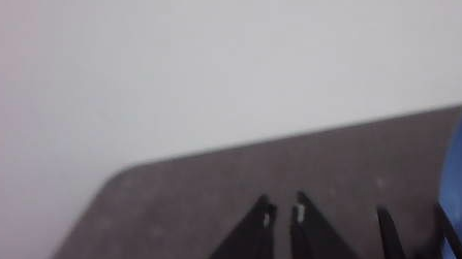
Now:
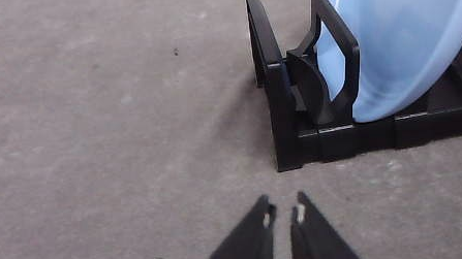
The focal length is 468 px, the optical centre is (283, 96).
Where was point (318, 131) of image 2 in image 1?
out of view
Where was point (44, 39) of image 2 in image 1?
[209, 216]
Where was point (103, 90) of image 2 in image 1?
out of view
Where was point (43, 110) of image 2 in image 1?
out of view
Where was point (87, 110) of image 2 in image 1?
out of view
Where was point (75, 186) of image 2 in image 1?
out of view
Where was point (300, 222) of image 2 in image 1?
on the gripper
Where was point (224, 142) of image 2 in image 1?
out of view
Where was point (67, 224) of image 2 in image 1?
out of view
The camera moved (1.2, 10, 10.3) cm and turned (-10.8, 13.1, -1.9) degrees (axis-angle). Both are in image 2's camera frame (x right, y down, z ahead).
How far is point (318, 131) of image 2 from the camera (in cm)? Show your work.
Match in image 1: out of view, so can't triangulate
Depth by eye ≈ 30.0 cm
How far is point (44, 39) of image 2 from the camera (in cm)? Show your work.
Match in image 1: (209, 216)
Lens distortion: small
With the camera's turn undone = (209, 216) rotated by (10.8, -13.1, 1.9) degrees = (94, 125)
Shift in y = 125 - 39 = 86 px
Pixels from centre = 125 - 96 = 29 px
Depth = (focal length * move down - pixels from centre * move ahead) / shift = (468 * 10 - 29 * 10.3) / 86 = (4680 - 298.7) / 86 = 4381.3 / 86 = 50.9 cm
